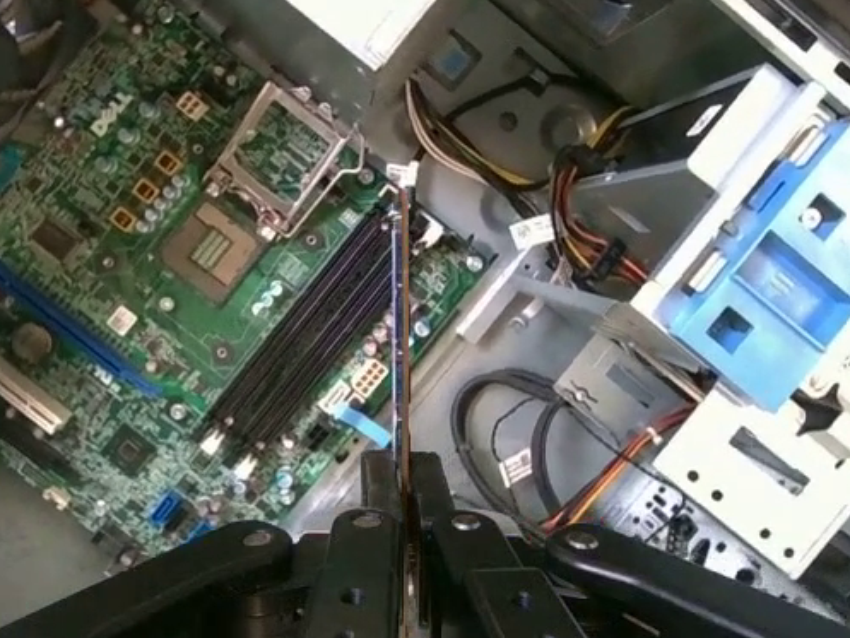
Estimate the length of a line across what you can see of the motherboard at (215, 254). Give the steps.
True span ≈ 24.8 cm
Endpoints: (36, 487), (326, 110)
Span in pixels = √((326 − 36)² + (487 − 110)²) = 476 px
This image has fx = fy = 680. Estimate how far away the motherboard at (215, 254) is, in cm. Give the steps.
Depth = focal length × true span / span in pixels = 680 × 24.8 / 476 = 35.4 cm
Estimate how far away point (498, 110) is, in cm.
35.8
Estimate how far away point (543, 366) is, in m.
0.368
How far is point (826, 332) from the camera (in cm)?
20.3
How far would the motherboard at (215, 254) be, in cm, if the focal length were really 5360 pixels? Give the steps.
Depth = focal length × true span / span in pixels = 5360 × 24.8 / 476 = 279.3 cm
